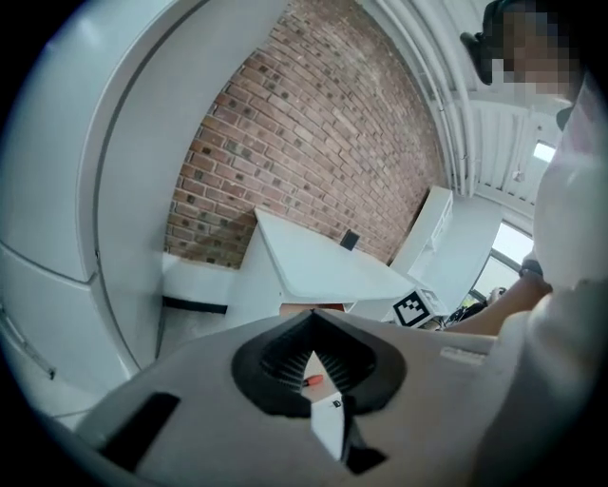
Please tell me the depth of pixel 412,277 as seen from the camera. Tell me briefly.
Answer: The depth of pixel 412,277 is 152.1 cm.
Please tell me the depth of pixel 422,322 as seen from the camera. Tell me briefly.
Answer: The depth of pixel 422,322 is 17.6 cm.
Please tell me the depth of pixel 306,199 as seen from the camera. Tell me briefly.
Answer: The depth of pixel 306,199 is 87.4 cm.
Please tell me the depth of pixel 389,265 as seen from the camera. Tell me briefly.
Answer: The depth of pixel 389,265 is 191.1 cm.
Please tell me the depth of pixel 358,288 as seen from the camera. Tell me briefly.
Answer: The depth of pixel 358,288 is 44.7 cm.
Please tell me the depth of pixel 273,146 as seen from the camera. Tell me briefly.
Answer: The depth of pixel 273,146 is 64.5 cm.
